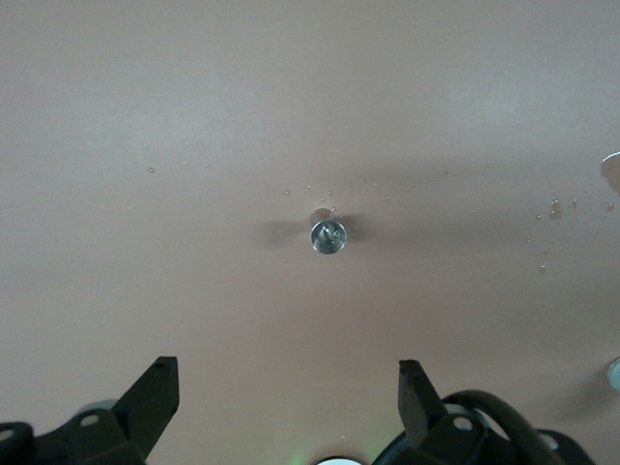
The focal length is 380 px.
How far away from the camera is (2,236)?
60.6 cm

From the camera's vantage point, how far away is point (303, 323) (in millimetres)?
658

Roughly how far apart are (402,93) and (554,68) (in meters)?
0.237

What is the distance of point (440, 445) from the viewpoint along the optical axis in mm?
95

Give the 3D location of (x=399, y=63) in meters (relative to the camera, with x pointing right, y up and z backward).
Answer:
(0.131, 0.261, -0.563)

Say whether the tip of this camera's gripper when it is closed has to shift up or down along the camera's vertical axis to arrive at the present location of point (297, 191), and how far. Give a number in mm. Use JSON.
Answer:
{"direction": "up", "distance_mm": 135}

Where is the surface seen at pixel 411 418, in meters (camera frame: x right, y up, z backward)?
(0.035, -0.066, -0.135)

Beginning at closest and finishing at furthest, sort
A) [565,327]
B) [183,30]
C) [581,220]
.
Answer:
1. [183,30]
2. [581,220]
3. [565,327]

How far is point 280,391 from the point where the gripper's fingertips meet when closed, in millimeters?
572

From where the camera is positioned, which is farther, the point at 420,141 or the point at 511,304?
the point at 511,304

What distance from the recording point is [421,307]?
658mm

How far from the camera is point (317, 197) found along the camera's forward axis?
60.7 cm

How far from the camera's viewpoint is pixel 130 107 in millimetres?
567

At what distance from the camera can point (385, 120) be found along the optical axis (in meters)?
0.582

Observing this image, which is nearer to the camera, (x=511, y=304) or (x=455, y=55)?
(x=455, y=55)

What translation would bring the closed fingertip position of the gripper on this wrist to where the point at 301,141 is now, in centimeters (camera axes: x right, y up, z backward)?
(-0.7, 21.0, -42.2)

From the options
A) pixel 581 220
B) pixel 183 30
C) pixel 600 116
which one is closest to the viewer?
pixel 183 30

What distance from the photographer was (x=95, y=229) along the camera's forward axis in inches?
23.94

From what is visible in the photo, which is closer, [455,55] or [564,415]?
[455,55]

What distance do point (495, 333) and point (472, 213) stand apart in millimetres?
230

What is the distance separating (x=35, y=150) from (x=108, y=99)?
144mm

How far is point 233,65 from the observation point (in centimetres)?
55.7

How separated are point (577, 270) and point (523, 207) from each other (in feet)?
0.520

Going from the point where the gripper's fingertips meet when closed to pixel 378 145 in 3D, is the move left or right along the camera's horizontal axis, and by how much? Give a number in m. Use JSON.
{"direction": "right", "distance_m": 0.113}

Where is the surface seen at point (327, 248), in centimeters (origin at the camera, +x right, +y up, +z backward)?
(2.0, -1.6, -50.8)

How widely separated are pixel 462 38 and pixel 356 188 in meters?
0.272

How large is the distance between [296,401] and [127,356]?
1.036 feet
